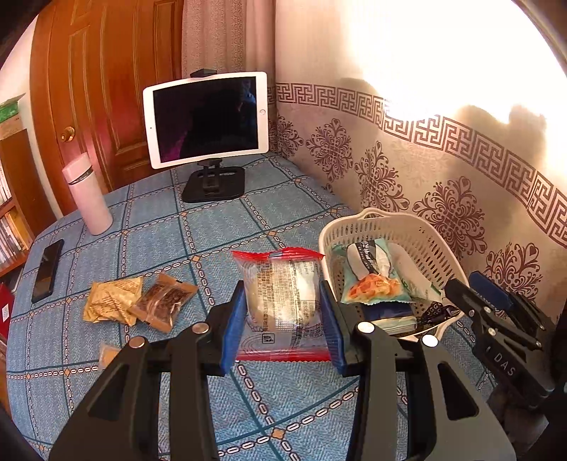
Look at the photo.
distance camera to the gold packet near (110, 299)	19.8cm
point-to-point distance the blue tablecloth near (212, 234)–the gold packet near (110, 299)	19.4cm
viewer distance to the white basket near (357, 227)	26.7cm
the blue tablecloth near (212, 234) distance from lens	34.5cm
